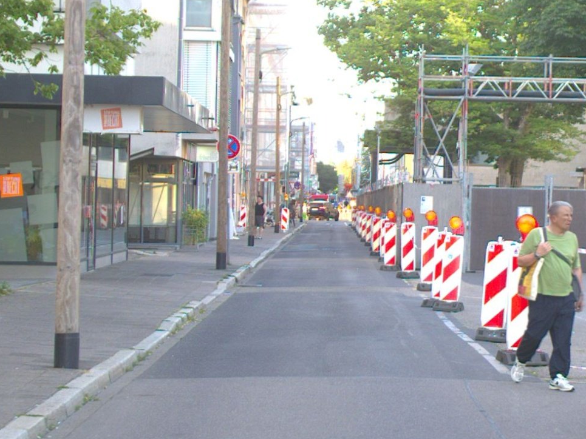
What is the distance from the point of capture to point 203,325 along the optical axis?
26.8 m

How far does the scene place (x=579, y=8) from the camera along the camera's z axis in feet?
237

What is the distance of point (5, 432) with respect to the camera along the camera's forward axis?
1321 centimetres

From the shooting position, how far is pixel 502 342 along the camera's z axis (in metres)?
24.6

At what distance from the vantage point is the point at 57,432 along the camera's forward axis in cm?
1388

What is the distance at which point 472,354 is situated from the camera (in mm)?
21694

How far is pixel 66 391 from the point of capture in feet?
53.3

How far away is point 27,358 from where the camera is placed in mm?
19058
